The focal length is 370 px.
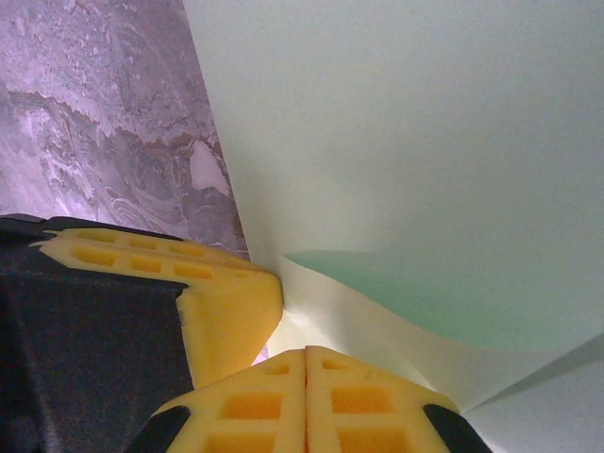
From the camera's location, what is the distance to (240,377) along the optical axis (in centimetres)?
7.4

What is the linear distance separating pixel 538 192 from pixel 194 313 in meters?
0.072

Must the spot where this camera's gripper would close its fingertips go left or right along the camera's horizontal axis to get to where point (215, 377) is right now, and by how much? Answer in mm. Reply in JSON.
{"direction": "left", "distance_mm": 22}

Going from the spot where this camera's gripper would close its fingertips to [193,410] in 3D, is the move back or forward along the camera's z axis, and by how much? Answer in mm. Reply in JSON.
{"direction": "back", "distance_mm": 31}

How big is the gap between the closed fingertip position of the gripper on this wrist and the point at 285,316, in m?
0.027

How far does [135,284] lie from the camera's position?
7.8 cm

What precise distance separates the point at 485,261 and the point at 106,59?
15.9 cm

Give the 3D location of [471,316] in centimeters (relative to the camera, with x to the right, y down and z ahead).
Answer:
(3.4, 1.8, 7.5)

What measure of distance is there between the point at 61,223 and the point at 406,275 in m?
0.098

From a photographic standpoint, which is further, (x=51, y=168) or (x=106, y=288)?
(x=51, y=168)

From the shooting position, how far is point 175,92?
123 millimetres

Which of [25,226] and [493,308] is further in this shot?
[25,226]

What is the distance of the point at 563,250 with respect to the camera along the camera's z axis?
0.197 feet

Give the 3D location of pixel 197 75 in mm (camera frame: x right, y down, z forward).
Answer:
(-32, -46, 112)

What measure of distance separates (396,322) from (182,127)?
94mm

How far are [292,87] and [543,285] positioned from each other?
0.067 metres

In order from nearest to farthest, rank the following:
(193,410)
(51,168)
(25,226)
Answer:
(193,410) → (25,226) → (51,168)

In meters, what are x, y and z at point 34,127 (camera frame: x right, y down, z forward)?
(-0.188, -0.069, 0.255)

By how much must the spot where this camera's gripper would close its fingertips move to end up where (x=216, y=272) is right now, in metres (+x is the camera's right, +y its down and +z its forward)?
(-0.025, -0.023, 0.007)

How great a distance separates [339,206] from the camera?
0.090 meters

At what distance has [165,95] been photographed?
12.7cm

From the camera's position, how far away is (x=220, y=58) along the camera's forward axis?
0.103m

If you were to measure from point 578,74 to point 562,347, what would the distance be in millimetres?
45

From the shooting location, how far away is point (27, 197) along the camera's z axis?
0.347m

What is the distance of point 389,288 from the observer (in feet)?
0.286

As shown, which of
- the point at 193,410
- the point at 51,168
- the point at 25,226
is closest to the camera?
the point at 193,410

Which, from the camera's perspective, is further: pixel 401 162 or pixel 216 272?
pixel 216 272
